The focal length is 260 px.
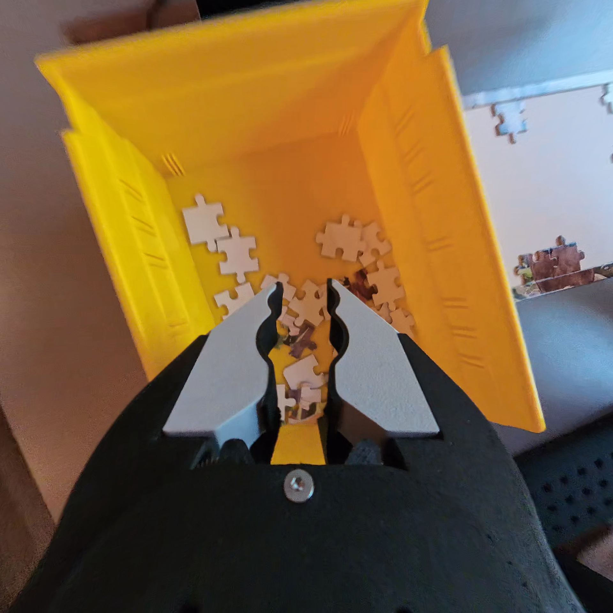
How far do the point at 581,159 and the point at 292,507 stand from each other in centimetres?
42.0

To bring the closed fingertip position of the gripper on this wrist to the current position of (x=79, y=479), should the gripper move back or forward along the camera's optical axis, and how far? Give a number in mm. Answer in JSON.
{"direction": "back", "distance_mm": 98}

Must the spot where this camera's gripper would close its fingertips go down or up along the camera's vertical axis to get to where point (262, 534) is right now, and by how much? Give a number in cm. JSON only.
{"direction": "down", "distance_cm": 5.3}

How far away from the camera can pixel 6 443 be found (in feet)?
2.568

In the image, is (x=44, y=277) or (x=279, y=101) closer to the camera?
(x=279, y=101)

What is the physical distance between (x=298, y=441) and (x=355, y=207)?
224mm

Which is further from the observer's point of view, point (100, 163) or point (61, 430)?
point (61, 430)

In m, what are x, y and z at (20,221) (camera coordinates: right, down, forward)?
(-0.238, -0.070, 0.214)

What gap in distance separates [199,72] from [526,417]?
297 mm

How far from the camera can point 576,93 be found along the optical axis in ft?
0.889

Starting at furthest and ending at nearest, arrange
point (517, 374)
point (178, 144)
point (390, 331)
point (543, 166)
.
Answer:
point (543, 166) > point (178, 144) > point (517, 374) > point (390, 331)

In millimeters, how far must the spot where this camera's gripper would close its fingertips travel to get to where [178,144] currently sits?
152

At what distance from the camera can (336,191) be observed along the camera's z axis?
0.243 m

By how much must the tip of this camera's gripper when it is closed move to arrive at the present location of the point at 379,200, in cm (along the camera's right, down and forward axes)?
(7.0, -8.6, 9.3)

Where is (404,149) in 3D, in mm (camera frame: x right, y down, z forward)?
(75, -120, 196)

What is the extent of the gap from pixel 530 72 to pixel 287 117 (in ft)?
0.879

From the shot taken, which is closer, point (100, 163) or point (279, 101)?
point (100, 163)

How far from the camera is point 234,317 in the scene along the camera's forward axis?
0.340 feet

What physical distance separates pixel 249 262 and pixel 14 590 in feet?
5.576

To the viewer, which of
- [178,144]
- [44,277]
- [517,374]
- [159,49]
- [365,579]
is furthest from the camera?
[44,277]

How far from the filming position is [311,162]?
23.9cm

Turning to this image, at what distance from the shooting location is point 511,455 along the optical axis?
0.914 feet

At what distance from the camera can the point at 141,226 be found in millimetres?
164

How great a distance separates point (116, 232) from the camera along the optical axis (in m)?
0.137

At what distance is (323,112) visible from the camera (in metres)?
0.212

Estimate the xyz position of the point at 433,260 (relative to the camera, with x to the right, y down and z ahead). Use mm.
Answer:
(101, -37, 206)

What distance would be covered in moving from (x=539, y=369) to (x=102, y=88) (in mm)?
433
